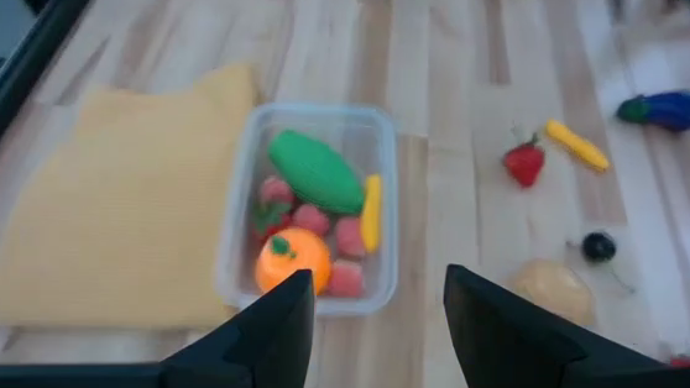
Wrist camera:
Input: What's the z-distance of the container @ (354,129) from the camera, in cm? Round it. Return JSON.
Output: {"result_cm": 34}
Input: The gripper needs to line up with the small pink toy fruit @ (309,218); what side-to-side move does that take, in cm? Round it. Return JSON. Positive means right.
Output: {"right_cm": -3}
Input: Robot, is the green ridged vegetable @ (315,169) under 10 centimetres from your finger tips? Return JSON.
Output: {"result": false}
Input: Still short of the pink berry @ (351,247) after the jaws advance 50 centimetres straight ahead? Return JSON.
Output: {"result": false}
